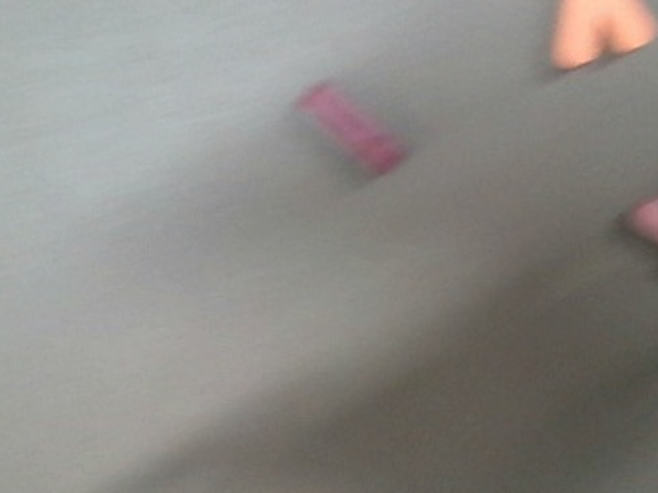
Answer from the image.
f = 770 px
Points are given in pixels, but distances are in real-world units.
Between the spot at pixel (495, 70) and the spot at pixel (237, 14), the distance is 6.8 cm.
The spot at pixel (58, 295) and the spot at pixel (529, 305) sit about 12.9 cm from each other.
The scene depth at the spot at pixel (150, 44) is 20.0 cm.
